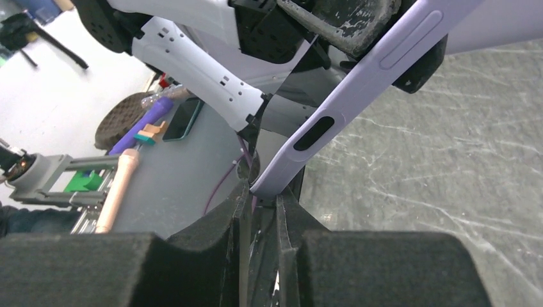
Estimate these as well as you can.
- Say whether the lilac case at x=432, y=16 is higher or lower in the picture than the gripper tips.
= higher
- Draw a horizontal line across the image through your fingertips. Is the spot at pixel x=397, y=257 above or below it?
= below
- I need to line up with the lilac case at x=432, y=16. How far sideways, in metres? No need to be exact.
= right by 0.04
